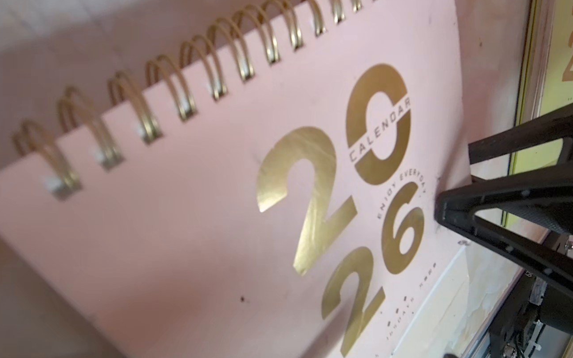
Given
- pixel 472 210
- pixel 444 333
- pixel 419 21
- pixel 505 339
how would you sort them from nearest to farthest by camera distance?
pixel 419 21 < pixel 472 210 < pixel 444 333 < pixel 505 339

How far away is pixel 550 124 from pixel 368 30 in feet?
0.39

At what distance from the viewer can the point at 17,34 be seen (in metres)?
0.07

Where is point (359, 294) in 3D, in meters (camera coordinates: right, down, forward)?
(0.031, 0.046, 0.122)

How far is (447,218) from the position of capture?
151mm

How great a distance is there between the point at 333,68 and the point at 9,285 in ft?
0.31

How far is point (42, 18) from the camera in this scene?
6.7 centimetres

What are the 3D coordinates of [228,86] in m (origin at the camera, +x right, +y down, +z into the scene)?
(-0.013, -0.019, 0.067)

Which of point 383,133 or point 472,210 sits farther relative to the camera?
point 472,210

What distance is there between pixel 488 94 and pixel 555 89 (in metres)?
0.09

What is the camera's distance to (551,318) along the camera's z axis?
11.67 inches

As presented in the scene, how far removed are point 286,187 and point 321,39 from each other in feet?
0.12

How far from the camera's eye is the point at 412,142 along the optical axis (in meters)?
0.12

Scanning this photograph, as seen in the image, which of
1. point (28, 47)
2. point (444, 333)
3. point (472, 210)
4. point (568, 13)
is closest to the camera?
point (28, 47)

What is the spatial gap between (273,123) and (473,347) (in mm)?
300

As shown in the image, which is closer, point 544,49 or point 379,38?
point 379,38

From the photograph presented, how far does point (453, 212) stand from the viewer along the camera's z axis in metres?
0.15

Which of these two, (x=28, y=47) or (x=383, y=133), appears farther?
(x=383, y=133)

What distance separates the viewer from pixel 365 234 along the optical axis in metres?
0.11

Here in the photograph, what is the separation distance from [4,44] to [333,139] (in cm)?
7.6

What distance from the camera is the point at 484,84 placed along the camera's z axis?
0.643 feet

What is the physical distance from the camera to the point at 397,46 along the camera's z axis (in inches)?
3.62

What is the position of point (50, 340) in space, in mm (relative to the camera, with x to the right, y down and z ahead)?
(-62, 40, 78)
